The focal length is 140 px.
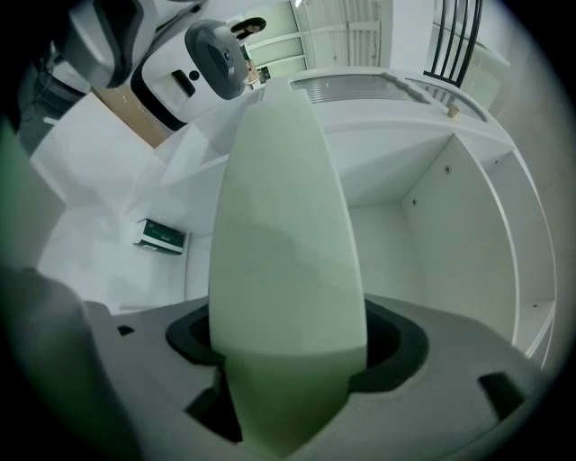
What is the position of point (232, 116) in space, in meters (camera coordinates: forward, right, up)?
(0.319, -0.169, 0.327)

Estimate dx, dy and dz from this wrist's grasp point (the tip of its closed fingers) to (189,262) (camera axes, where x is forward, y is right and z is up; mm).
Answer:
(317, -360, -77)

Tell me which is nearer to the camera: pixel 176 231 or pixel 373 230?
pixel 373 230

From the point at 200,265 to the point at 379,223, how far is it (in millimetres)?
568

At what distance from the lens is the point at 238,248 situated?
0.237ft

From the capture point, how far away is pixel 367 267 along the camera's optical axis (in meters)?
0.291

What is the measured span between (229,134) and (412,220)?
593 mm

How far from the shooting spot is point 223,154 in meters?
0.444

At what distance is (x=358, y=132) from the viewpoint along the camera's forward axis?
144mm

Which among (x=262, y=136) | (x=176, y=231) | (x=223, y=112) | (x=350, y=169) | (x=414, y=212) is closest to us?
(x=262, y=136)

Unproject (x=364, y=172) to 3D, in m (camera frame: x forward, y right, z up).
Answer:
(0.219, 0.136, 0.099)

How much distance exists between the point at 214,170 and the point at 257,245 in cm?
18.6

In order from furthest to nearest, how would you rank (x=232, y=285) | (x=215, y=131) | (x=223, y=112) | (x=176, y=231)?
(x=176, y=231) > (x=215, y=131) > (x=223, y=112) > (x=232, y=285)

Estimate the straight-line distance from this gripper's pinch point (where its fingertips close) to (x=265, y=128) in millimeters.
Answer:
145

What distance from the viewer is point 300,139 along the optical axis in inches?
3.94

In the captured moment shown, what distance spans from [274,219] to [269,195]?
18mm

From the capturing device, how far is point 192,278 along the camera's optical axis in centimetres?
40.0

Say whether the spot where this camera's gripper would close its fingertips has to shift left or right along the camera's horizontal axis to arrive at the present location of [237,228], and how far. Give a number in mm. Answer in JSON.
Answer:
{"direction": "left", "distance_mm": 24}

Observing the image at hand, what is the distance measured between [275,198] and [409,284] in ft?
1.233

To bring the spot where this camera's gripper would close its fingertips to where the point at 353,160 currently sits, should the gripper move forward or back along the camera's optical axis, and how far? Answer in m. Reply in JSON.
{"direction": "forward", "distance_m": 0.085}

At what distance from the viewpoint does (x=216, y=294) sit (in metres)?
0.062

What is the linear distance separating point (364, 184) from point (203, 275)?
526 millimetres

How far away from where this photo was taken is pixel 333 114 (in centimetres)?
13.9

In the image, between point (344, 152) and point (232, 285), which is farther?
point (344, 152)

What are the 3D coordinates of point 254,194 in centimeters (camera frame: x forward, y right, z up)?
(8.7, -2.4, 2.2)

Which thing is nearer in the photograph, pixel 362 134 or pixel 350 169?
pixel 362 134

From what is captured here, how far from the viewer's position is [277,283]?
0.061m
